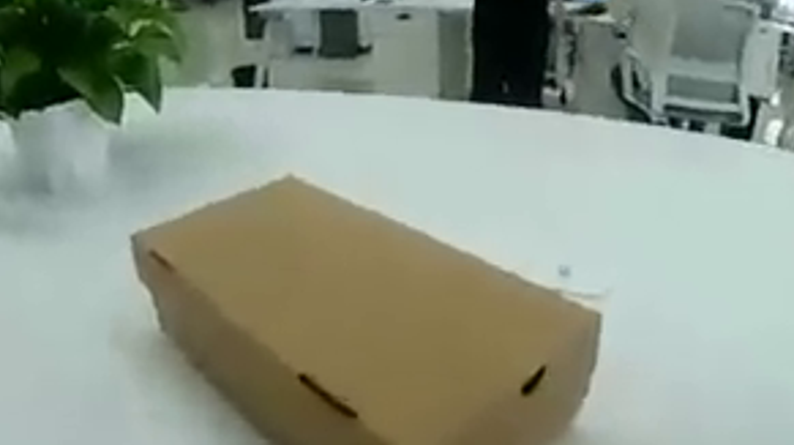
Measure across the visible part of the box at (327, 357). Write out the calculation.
Actual span ≈ 16.0 cm
Edges: (263, 429), (433, 241)
Apparent span = √((433 - 263)² + (429 - 241)²) = 253 px
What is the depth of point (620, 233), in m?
0.57
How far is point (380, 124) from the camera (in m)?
0.93
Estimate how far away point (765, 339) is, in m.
0.40
